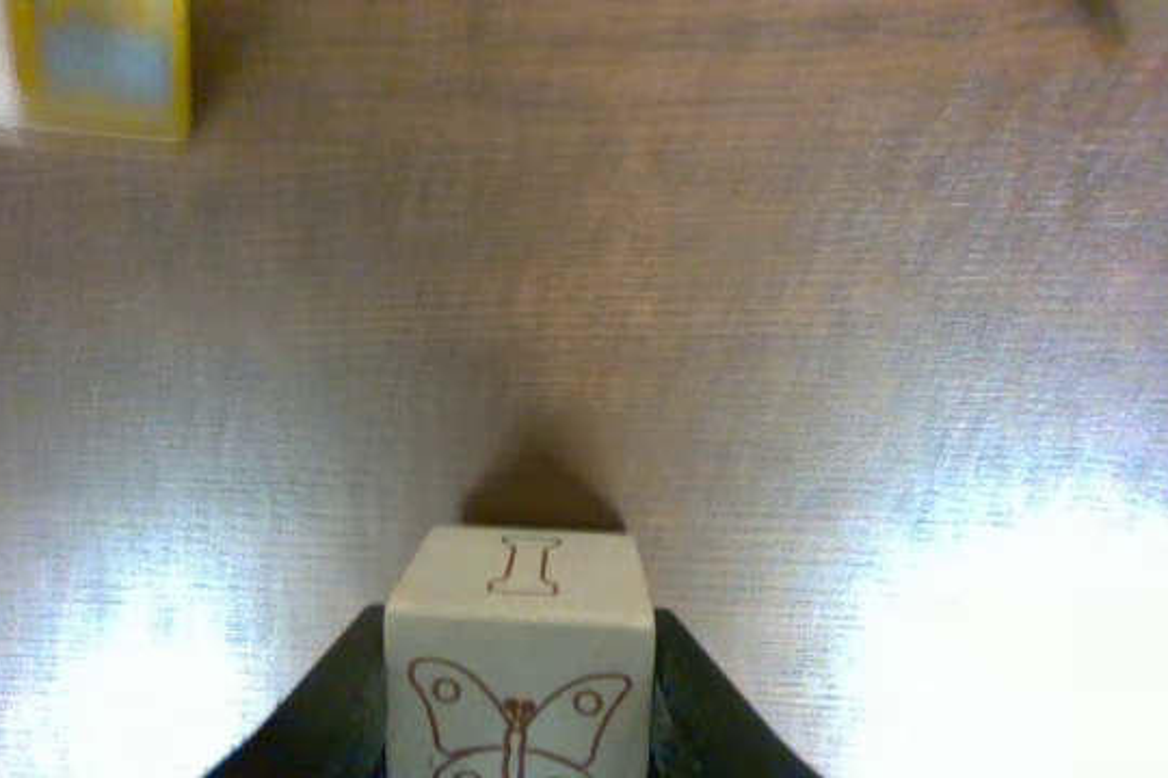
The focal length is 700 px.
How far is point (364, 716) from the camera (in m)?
0.073
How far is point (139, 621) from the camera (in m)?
0.128
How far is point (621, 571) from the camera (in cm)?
9.0
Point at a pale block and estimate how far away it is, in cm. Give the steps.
Location: (522, 608)
Edge pixels: (386, 652), (652, 652)
Size in pixels = 652 - 386 = 266 px
True size ≈ 2.9 cm
Distance from the camera = focal length * true size / size in pixels = 700 * 2.9 / 266 = 7.6 cm
